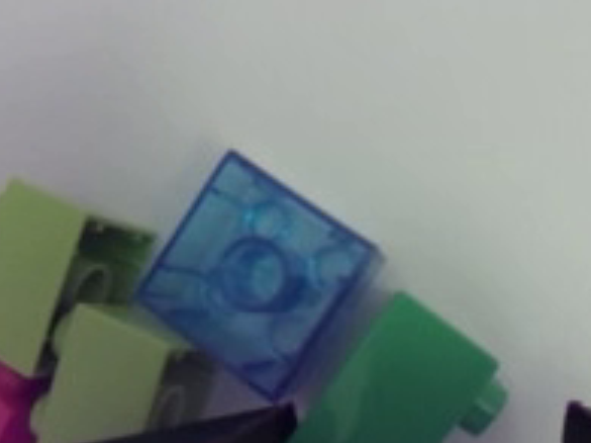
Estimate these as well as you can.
* **viewer distance to the dark green brick at pixel (401, 405):** 10.6 cm.
* **closer one (the spot at (389, 265), the spot at (46, 1)):** The spot at (389, 265).
* **lens-to-spot at (368, 31) distance:** 14.1 cm.
* **the spot at (53, 162) camera distance:** 15.4 cm.
* **depth of the spot at (174, 168):** 14.7 cm.
